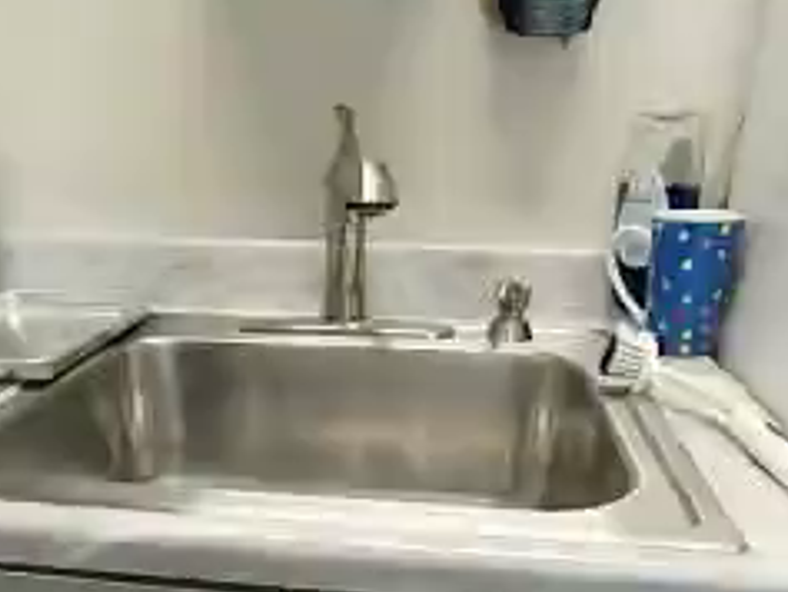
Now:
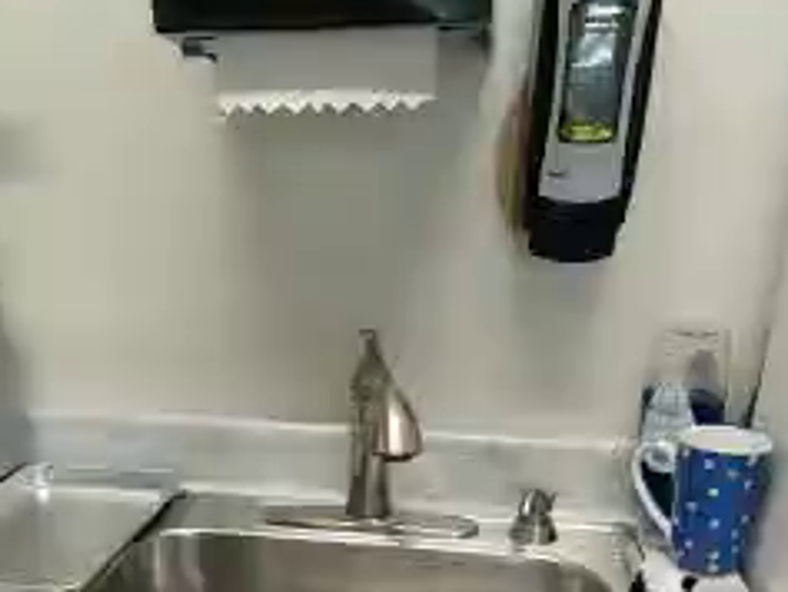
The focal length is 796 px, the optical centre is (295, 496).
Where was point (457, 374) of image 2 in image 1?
[431, 174]
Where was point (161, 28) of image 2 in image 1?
out of view
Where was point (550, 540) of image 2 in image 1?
[525, 339]
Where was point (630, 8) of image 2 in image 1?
out of view
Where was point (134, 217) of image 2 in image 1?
[103, 19]
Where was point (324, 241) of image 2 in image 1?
[298, 38]
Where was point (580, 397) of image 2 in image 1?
[557, 201]
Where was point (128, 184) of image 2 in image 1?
out of view
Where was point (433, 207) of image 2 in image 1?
out of view
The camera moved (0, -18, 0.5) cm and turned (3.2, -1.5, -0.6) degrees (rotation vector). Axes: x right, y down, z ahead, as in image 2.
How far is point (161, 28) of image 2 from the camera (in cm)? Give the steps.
In image 1: out of view, so can't triangulate
Estimated depth ≈ 70.8 cm
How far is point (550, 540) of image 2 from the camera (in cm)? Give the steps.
In image 1: (525, 339)
Lens distortion: small
With the camera's turn undone = (525, 339) rotated by (-3.2, 1.5, 0.6) degrees = (547, 386)
Parallax in y = 386 - 540 = -154 px
Pixels from centre = 386 - 496 = -110 px
Depth = (focal length · move down - pixels from centre · move ahead) / parallax = (796 · (-18) - (-110) · 0.5) / (-154) = (-14328 - (-55)) / (-154) = -14273 / (-154) = 92.7 cm
